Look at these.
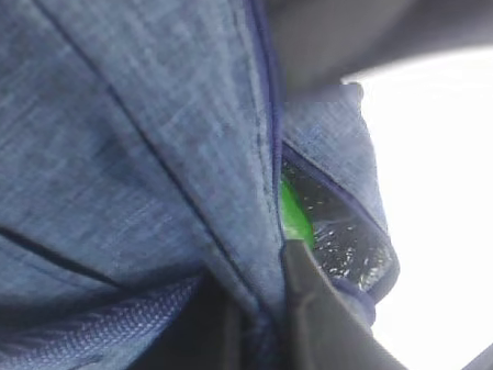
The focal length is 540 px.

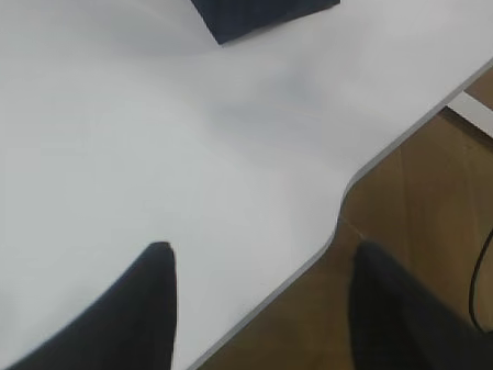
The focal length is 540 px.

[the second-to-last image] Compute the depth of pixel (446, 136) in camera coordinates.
Pixel (446, 136) sits about 317 mm away.
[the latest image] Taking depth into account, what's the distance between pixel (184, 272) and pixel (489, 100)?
Roughly 1064 mm.
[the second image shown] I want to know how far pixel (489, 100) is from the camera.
Approximately 1216 mm.
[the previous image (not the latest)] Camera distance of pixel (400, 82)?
Roughly 303 mm from the viewpoint.
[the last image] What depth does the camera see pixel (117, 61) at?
460 mm.
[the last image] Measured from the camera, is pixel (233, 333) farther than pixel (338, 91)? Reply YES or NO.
NO.
